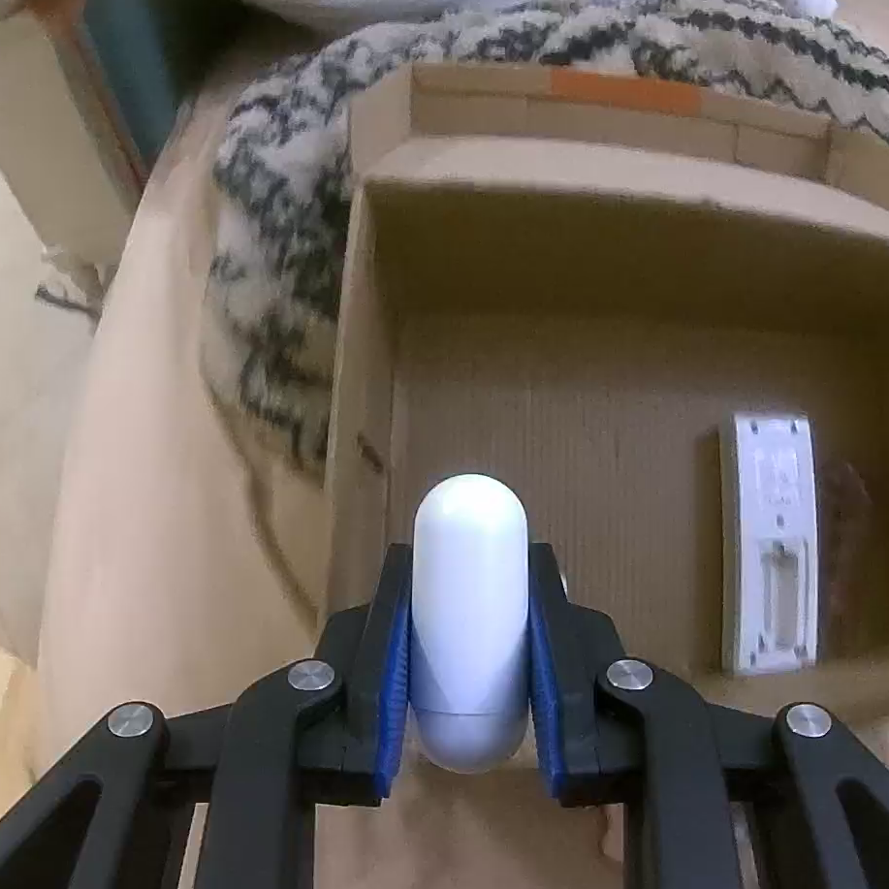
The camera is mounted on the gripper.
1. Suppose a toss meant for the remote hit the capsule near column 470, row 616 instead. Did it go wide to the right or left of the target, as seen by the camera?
Left
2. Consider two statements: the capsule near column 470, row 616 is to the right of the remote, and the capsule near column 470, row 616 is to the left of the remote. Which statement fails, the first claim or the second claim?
The first claim
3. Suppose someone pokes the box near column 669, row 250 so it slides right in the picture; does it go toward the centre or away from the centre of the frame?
Away from the centre
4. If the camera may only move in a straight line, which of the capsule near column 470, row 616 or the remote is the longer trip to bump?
The remote
